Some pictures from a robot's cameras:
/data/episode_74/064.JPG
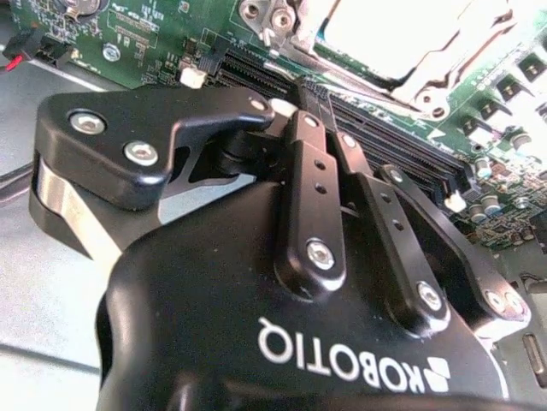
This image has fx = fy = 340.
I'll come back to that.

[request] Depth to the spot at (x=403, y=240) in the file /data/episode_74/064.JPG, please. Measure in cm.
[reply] 9.3 cm
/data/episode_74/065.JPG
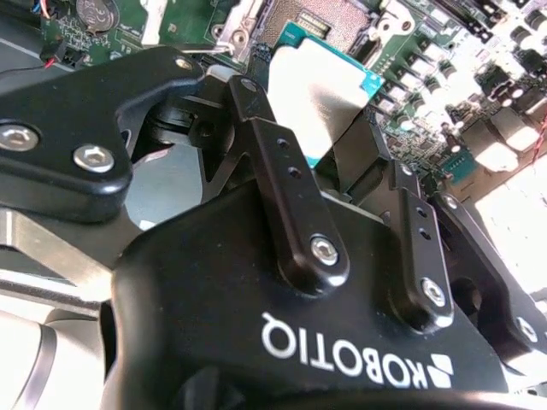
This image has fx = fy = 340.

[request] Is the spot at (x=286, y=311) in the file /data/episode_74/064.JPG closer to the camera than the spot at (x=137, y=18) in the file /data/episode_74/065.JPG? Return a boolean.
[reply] true
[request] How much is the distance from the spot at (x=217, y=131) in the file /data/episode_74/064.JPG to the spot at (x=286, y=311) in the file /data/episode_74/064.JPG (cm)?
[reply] 6.9 cm
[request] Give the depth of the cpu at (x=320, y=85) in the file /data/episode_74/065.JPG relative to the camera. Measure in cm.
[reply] 16.3 cm
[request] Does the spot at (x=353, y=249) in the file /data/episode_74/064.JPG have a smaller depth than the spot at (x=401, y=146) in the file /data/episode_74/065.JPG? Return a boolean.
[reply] true
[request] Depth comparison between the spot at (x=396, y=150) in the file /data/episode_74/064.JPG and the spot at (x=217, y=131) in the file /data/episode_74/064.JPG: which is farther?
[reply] the spot at (x=396, y=150) in the file /data/episode_74/064.JPG
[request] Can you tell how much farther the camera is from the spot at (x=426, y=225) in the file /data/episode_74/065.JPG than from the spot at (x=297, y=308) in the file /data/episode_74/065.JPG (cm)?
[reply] 3.4 cm
